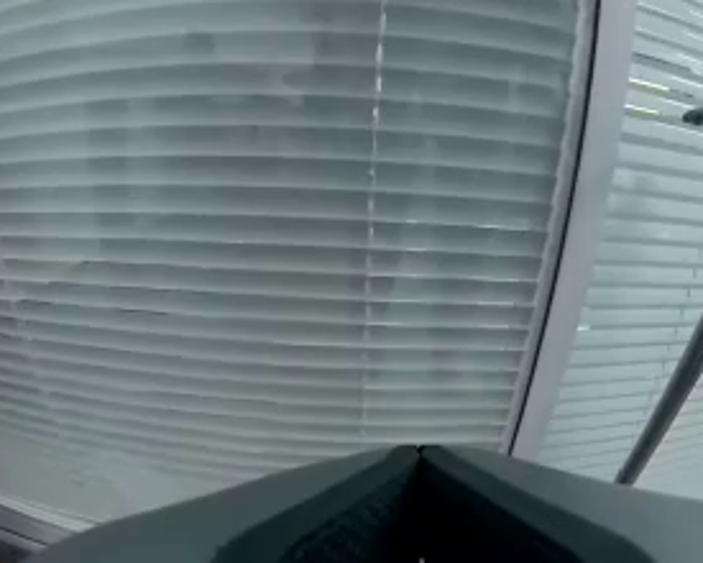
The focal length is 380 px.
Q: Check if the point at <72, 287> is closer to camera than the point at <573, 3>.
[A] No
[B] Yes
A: A
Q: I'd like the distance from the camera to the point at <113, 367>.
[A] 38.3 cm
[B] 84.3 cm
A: A
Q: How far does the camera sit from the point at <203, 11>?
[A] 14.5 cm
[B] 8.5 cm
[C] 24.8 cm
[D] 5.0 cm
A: C
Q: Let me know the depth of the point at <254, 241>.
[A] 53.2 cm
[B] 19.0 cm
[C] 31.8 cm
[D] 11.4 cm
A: C
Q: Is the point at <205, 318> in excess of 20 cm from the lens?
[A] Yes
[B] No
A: A
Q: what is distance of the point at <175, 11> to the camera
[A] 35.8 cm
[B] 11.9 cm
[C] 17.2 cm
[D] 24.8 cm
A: D
